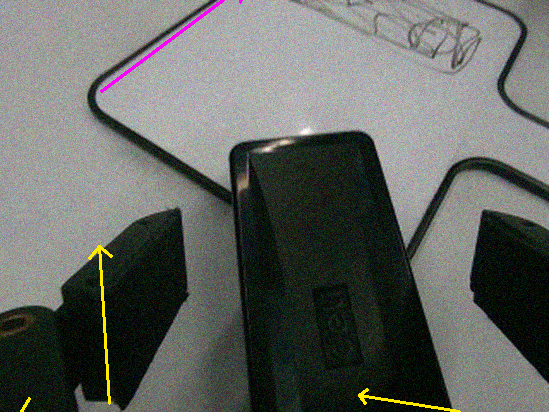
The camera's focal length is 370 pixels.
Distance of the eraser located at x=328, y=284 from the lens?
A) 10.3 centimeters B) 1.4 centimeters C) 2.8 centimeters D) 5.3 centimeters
A
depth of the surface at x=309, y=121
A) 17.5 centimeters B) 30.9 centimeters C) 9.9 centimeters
A
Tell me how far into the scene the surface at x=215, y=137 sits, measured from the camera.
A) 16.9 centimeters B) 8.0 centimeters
A
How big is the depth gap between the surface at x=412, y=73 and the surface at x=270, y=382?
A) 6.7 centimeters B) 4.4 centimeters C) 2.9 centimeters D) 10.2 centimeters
D
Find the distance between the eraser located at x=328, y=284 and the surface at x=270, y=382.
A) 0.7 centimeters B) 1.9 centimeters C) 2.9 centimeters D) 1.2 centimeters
C
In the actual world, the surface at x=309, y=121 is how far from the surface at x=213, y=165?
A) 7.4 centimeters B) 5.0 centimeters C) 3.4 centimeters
B
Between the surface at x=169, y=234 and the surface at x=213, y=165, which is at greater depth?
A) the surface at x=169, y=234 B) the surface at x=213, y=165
B
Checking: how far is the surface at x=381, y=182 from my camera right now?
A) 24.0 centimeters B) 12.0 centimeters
B
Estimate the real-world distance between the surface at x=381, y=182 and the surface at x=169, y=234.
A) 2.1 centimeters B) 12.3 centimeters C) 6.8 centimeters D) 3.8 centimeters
C
